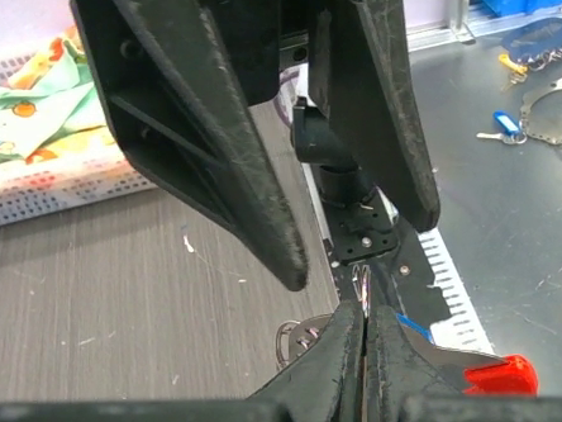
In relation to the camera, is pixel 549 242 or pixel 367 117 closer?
pixel 367 117

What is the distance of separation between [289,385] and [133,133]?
4.41 inches

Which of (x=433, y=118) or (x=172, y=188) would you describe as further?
(x=433, y=118)

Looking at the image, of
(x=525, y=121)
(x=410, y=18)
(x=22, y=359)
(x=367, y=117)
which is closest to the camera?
(x=367, y=117)

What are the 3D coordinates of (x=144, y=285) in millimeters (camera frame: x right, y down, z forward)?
(-148, 84, 634)

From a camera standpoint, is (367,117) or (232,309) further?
(232,309)

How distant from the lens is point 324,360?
9.8 cm

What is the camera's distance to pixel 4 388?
1.915ft

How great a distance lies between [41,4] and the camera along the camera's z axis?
2.542ft

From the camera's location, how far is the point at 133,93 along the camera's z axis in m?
0.165

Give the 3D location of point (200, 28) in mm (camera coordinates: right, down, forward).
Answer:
(-18, -42, 135)

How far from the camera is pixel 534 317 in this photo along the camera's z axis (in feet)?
1.661

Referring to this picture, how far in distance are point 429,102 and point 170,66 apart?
669mm

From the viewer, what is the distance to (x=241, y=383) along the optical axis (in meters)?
0.531

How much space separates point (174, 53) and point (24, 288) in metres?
0.607

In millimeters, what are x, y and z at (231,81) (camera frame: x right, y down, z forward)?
(-11, -31, 137)

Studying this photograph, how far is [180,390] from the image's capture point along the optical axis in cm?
54.0

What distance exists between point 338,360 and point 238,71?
11.8cm

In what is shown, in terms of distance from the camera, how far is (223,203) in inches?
6.40

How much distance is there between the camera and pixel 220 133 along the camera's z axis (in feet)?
0.447

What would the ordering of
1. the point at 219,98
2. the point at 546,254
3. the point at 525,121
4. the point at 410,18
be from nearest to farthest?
the point at 219,98 → the point at 546,254 → the point at 525,121 → the point at 410,18

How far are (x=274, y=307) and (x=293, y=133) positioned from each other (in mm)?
181

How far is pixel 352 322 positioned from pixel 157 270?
54.7 cm
